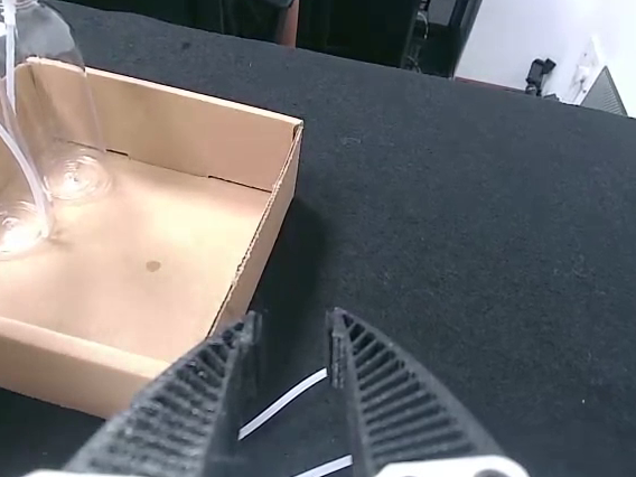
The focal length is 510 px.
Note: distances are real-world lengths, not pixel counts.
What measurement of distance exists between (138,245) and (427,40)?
1.724 m

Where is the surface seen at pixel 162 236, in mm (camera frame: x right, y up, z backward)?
(-95, 1, -310)

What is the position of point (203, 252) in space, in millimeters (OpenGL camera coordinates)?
(-69, -8, -305)

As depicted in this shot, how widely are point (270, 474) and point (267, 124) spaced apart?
0.634 ft

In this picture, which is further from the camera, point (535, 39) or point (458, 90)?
point (535, 39)

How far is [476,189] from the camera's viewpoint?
379 mm

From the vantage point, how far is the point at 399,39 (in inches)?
65.13

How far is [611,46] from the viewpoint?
3.862ft

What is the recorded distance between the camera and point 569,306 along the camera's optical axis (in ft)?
1.031

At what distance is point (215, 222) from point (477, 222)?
0.179 meters

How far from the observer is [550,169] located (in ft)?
1.328

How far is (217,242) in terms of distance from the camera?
1.020ft

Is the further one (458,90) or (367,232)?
(458,90)

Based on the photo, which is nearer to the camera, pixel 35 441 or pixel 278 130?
pixel 35 441

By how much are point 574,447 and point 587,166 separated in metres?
0.243

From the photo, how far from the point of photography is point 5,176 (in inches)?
12.31

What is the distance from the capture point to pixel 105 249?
299 millimetres

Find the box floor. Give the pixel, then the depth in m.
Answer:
(171, 264), 0.296 m
